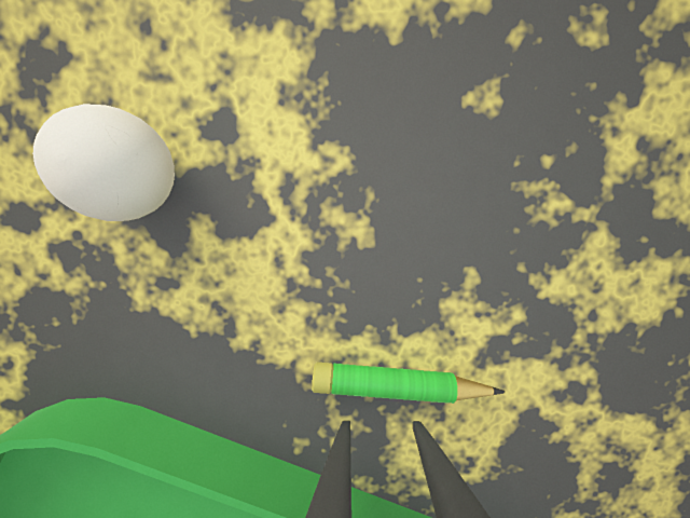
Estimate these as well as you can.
Is the ball @ <104, 162> less than 6cm from the camera? True or false?
=> False.
Can you estimate how far the ball @ <104, 162> is from the marker @ <396, 383>?
=> 13.4cm.
In this picture, how far from the camera is the marker @ <396, 383>?
=> 13.5cm.
